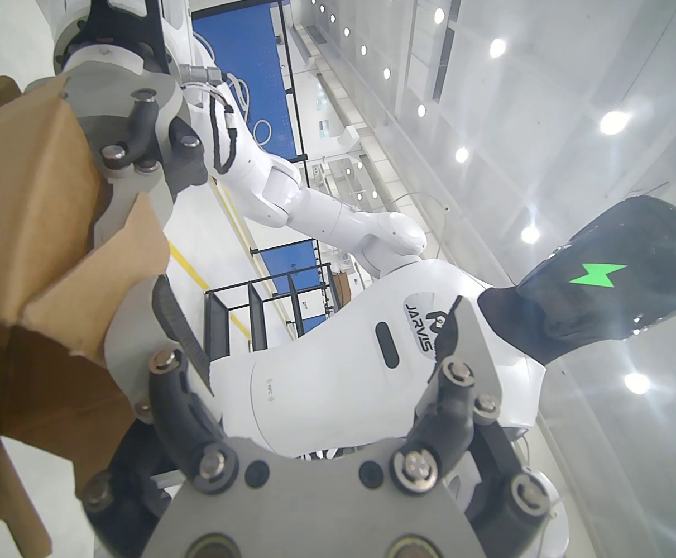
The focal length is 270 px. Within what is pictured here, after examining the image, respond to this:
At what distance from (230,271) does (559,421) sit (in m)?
4.93

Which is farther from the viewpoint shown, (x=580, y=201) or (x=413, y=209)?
(x=413, y=209)

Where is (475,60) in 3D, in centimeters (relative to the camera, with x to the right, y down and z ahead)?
(183.9, -292.0, 357.4)

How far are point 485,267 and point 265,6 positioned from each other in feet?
14.08

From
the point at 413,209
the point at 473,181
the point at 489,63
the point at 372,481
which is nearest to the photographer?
the point at 372,481

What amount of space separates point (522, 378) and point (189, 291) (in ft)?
6.60

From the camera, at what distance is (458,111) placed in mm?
4106

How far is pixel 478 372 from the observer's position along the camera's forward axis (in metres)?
0.09

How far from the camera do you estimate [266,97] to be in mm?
2591

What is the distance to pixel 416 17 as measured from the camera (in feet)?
13.32

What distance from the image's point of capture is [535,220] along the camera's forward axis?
140.63 inches

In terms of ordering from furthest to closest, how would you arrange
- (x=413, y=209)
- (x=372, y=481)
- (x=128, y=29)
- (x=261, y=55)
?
(x=413, y=209) > (x=261, y=55) > (x=128, y=29) > (x=372, y=481)

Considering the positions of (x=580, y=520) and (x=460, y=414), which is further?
(x=580, y=520)

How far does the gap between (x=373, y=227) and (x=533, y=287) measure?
11.30 inches

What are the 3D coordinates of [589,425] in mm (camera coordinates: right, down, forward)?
(3285, 1900, 3386)

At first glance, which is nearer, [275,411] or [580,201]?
[275,411]

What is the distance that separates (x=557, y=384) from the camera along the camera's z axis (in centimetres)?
372.9

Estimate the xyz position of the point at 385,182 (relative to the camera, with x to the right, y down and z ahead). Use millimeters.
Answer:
(1009, -2061, 5827)

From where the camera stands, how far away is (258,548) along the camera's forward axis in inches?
1.75

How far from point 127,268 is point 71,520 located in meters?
0.36

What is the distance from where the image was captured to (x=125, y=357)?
0.07 meters

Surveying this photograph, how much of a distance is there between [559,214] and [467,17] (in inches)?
111.34

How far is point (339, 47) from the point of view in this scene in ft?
20.00
